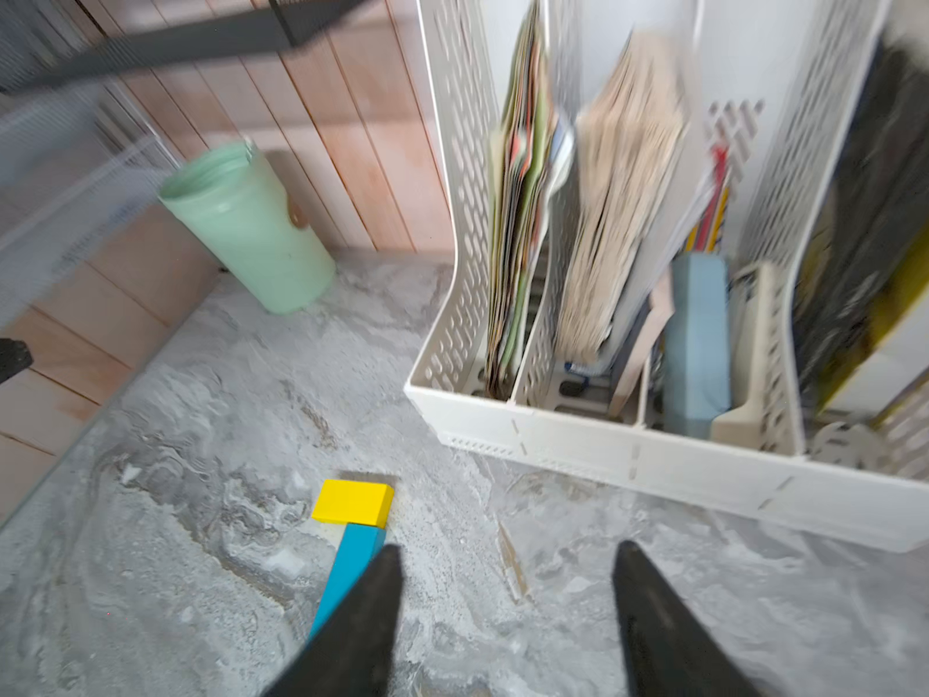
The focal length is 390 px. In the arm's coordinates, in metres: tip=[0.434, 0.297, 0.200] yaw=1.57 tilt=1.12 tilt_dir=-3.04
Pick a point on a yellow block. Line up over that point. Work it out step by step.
Yellow block: pixel (350, 502)
Going straight down, the gripper lands at: (580, 626)
Offset right in the picture: about -0.181 m
Offset up in the picture: about 0.082 m
Picture right, in the arm's axes = (cos(yaw), sin(yaw)) = (cos(1.57), sin(1.57)) = (0.001, 1.000)
Picture up, in the arm's axes = (-sin(yaw), cos(yaw)) = (-1.000, 0.001)
Move = offset right * picture right + offset up * picture up = -0.181 * (0.001, 1.000) + 0.082 * (-1.000, 0.001) = (-0.082, -0.181) m
New position = tip + move = (0.434, 0.297) + (-0.082, -0.181) = (0.352, 0.116) m
Length of the move = sqrt((-0.082)^2 + (-0.181)^2) = 0.199 m
Lined up before the move (within 0.02 m)? 0.199 >= 0.02, so no
